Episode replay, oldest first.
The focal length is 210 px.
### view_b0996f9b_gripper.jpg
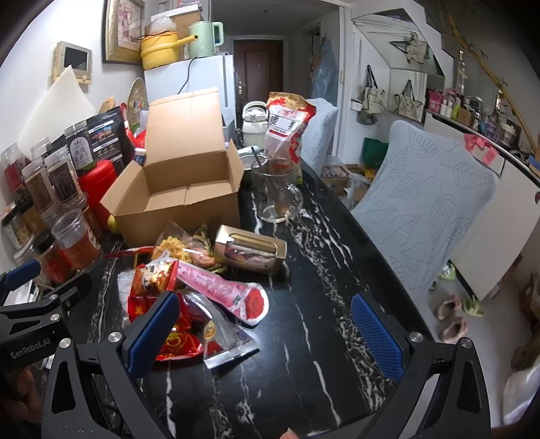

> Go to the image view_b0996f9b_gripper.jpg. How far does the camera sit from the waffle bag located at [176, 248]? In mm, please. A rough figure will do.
Roughly 286 mm.
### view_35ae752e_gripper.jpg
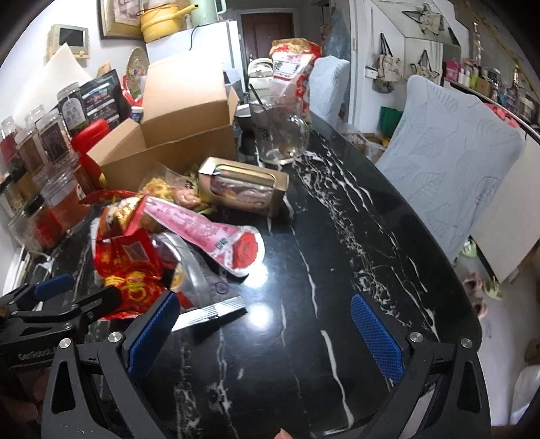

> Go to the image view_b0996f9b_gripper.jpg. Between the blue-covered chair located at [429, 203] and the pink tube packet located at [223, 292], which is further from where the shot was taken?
The blue-covered chair.
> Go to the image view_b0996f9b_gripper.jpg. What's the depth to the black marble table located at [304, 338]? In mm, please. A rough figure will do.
Roughly 236 mm.
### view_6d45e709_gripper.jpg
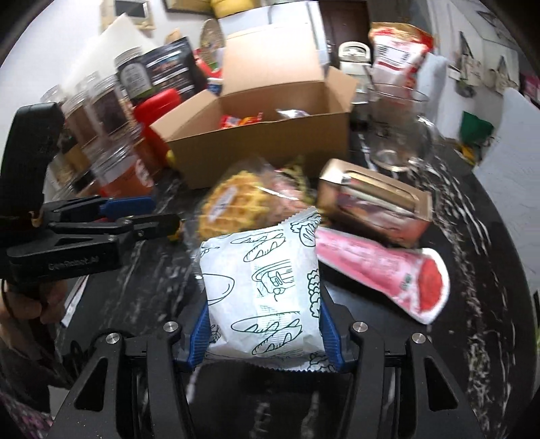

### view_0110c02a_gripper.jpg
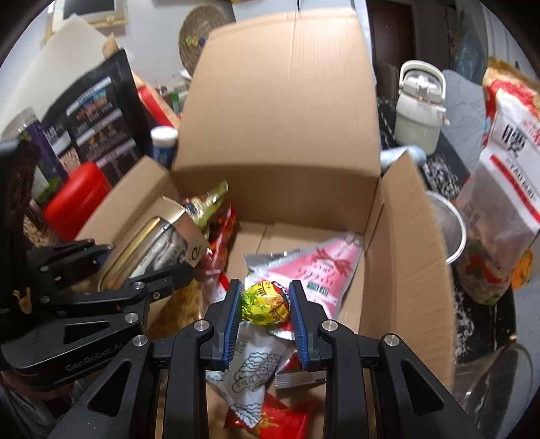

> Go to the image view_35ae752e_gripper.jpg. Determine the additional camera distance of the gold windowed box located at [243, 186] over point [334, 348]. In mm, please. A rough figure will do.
Roughly 85 mm.
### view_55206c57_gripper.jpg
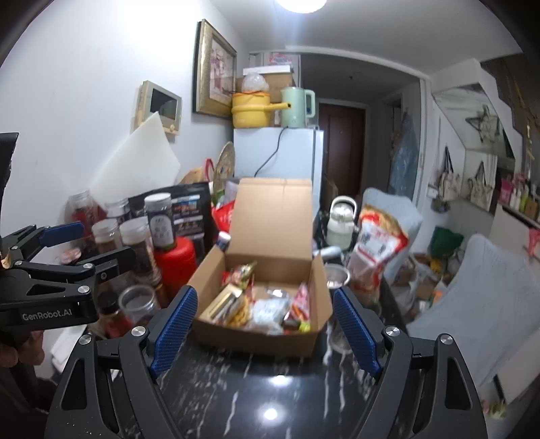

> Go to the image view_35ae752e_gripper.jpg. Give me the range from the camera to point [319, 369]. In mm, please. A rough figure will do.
Roughly 134 mm.
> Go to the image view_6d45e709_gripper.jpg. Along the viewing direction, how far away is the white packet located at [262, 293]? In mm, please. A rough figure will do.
Roughly 93 mm.
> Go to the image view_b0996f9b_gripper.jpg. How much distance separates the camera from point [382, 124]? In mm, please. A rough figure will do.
Roughly 1839 mm.
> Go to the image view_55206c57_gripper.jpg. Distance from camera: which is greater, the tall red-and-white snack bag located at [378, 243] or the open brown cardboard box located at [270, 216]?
The open brown cardboard box.
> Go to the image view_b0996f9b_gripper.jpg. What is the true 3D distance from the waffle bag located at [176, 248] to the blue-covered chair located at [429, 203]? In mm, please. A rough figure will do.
Roughly 667 mm.
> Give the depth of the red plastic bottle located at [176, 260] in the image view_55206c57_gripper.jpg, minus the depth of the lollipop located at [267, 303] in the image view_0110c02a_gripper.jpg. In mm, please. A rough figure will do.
316 mm.
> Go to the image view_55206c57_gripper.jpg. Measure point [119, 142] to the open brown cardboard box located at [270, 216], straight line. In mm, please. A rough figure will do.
Roughly 484 mm.
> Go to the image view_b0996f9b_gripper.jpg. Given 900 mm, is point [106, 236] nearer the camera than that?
Yes.
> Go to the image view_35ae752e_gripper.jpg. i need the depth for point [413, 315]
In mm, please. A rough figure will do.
Roughly 150 mm.
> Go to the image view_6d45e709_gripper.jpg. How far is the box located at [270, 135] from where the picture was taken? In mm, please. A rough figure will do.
Roughly 215 mm.
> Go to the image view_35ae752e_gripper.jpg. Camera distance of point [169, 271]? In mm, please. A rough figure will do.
Roughly 188 mm.
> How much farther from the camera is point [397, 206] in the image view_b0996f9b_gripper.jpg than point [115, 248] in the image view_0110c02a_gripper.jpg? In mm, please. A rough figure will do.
460 mm.
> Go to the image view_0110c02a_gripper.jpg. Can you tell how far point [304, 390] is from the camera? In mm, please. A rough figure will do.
Roughly 129 mm.
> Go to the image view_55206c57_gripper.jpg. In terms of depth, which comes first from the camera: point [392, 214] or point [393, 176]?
Point [392, 214].
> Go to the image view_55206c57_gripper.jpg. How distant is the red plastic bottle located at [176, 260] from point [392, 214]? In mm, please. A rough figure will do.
Roughly 820 mm.
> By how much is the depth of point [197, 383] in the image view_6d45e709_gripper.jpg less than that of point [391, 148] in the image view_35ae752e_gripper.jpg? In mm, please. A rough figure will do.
440 mm.
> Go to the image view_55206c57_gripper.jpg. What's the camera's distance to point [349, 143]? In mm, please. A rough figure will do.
Roughly 3433 mm.
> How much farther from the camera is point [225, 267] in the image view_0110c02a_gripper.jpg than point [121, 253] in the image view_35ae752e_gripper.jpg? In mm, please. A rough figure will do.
51 mm.
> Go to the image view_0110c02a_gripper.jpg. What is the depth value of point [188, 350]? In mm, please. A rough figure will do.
Roughly 62 mm.
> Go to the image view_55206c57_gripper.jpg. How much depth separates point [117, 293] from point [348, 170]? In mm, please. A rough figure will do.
Roughly 3292 mm.
